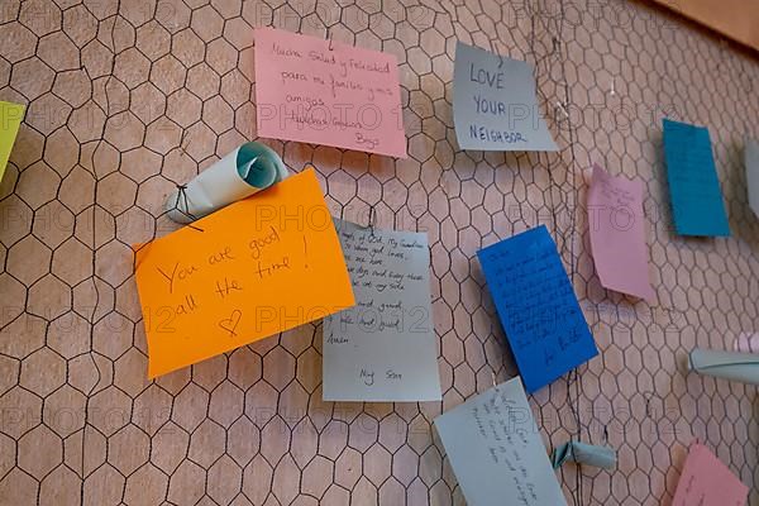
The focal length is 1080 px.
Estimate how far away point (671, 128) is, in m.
1.173
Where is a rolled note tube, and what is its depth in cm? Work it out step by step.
Location: (227, 182)
Endpoints: (167, 213), (278, 156)
Span in pixels = sqrt((278 - 167)**2 + (213 - 156)**2) = 125 px
True span ~ 9.3 cm
Distance from the camera = focal length * true span / span in pixels = 1080 * 9.3 / 125 = 80.4 cm
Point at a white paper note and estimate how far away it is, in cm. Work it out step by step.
Location: (382, 321)
Endpoints: (380, 401), (386, 230)
Span in pixels = sqrt((386 - 380)**2 + (401 - 230)**2) = 171 px
True span ~ 14.2 cm
Distance from the camera = focal length * true span / span in pixels = 1080 * 14.2 / 171 = 89.7 cm
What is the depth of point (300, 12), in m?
0.927
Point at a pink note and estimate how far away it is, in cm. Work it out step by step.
Location: (328, 94)
Endpoints: (256, 63), (402, 124)
Span in pixels = sqrt((402 - 256)**2 + (124 - 63)**2) = 158 px
True span ~ 13.3 cm
Distance from the camera = focal length * true span / span in pixels = 1080 * 13.3 / 158 = 90.9 cm
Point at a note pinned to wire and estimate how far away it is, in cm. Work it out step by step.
Location: (240, 275)
Endpoints: (147, 328), (332, 224)
Span in pixels = sqrt((332 - 147)**2 + (328 - 224)**2) = 212 px
True span ~ 15.5 cm
Distance from the camera = focal length * true span / span in pixels = 1080 * 15.5 / 212 = 79.0 cm
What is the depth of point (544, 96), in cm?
107.5
